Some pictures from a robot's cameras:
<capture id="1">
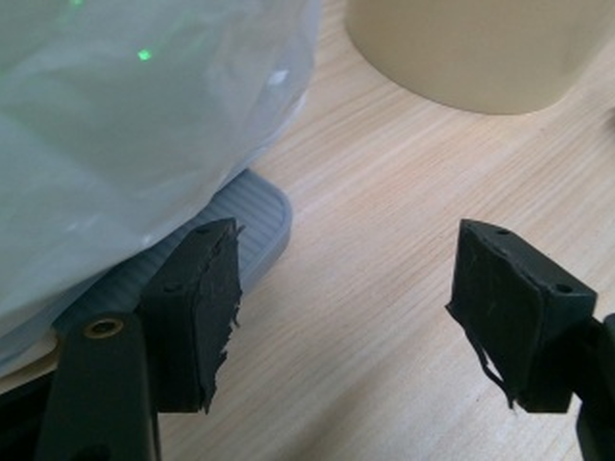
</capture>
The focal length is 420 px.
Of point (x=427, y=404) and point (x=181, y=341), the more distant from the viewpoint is point (x=427, y=404).
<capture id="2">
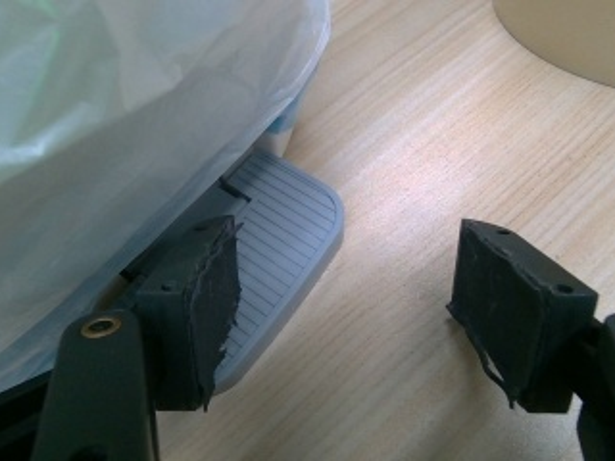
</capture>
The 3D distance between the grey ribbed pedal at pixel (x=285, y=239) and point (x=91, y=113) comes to 77 millimeters.
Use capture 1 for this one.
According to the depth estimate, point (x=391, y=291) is 147 millimeters from the camera.
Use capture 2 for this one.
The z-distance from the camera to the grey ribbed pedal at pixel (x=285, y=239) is 113 millimeters.
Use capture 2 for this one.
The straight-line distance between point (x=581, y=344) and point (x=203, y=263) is 62 millimeters.
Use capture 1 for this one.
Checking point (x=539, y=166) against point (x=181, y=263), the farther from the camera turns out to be point (x=539, y=166).
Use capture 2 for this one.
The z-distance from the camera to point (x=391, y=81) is 158 millimeters.
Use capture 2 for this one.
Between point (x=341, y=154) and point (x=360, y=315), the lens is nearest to point (x=360, y=315).
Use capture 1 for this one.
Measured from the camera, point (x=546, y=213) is 179 millimeters away.
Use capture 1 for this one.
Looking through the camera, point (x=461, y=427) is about 125 millimeters away.
